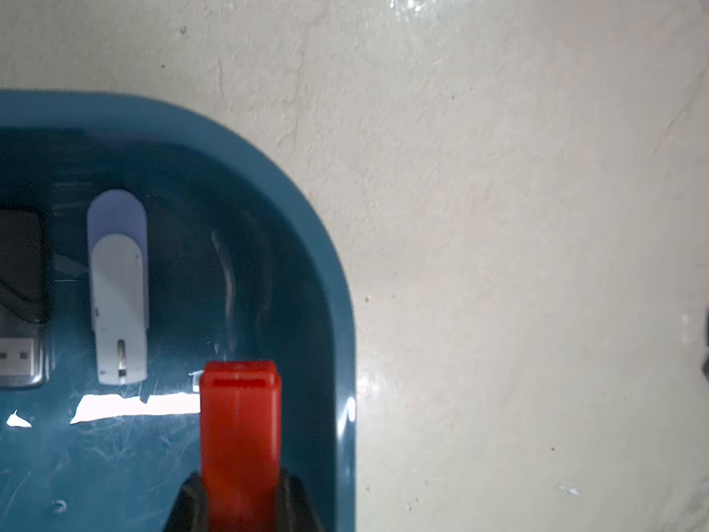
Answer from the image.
**What distance separates the box at column 337, row 302 from the red drive at column 239, row 417, in mm? Roughly is fine. Use a full sentence.**
Going straight from the box at column 337, row 302 to the red drive at column 239, row 417 covers 28 millimetres.

**Would the red drive at column 239, row 417 be more than 50 millimetres from the camera in this shot?**
Yes.

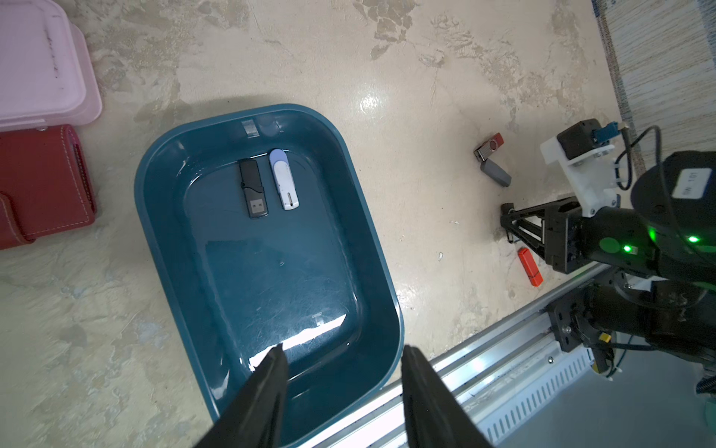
**What distance separates the orange-red drive at column 530, row 267 from the storage box at column 271, row 278, in mm? Roughly is fine. Use a full sentence.**
Going straight from the orange-red drive at column 530, row 267 to the storage box at column 271, row 278 covers 372 millimetres.

**Would the storage box at column 271, row 278 be more than 100 millimetres from the camera in this shot?**
Yes.

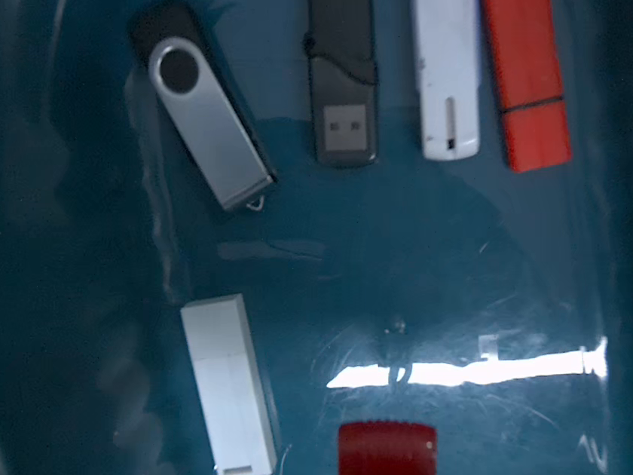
**What distance separates the red flash drive at column 386, row 469 from the white drive at column 231, row 387, in mm? Roughly is fine. Use a full sentence.**
Going straight from the red flash drive at column 386, row 469 to the white drive at column 231, row 387 covers 94 millimetres.

**Would the white drive at column 231, row 387 be more than 100 millimetres from the camera in this shot?**
Yes.

